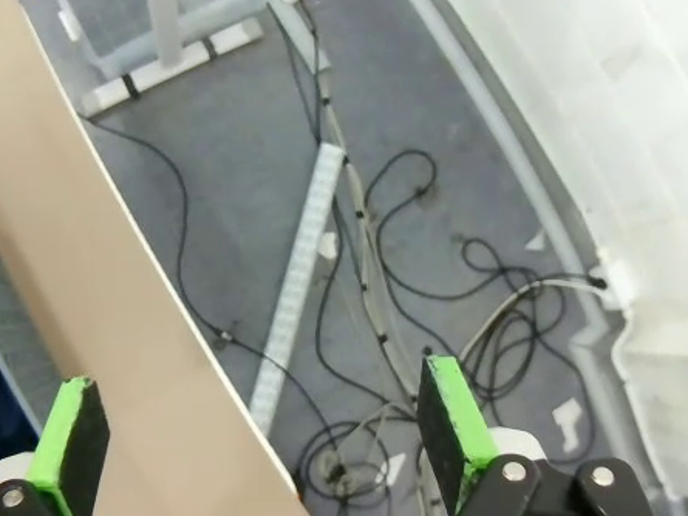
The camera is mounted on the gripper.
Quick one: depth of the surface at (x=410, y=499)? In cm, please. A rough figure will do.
136 centimeters
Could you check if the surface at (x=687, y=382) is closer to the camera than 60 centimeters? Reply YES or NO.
NO
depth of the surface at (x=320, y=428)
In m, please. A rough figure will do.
1.34 meters
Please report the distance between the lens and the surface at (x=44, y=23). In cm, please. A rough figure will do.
129 centimeters
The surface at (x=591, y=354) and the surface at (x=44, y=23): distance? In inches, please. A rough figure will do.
70 inches
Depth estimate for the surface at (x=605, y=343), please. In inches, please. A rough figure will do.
59 inches
